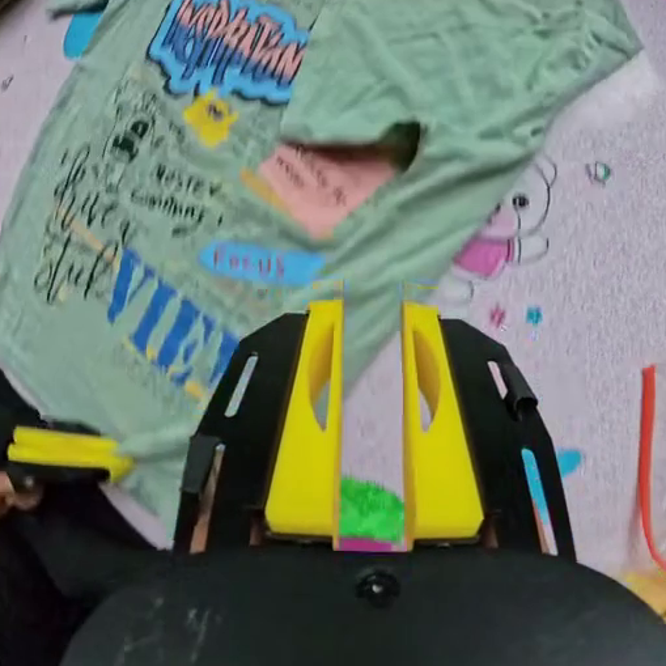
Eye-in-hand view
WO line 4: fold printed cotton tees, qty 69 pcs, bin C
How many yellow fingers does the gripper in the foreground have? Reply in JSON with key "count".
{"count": 2}

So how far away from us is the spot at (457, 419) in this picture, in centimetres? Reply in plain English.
In this image, the depth of the spot at (457, 419) is roughly 7.8 centimeters.

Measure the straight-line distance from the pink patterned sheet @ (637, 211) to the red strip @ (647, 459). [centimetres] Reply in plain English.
The 3D distance between the pink patterned sheet @ (637, 211) and the red strip @ (647, 459) comes to 26.8 centimeters.

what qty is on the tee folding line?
69 pcs

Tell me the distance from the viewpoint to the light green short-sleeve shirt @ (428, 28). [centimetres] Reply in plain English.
The image puts the light green short-sleeve shirt @ (428, 28) at a depth of 24.9 centimeters.

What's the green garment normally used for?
It's worn to cover the upper body.

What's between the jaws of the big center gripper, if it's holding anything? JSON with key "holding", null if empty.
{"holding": null}

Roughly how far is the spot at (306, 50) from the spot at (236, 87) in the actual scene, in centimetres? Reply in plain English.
The spot at (306, 50) and the spot at (236, 87) sit about 7.3 centimeters from each other.

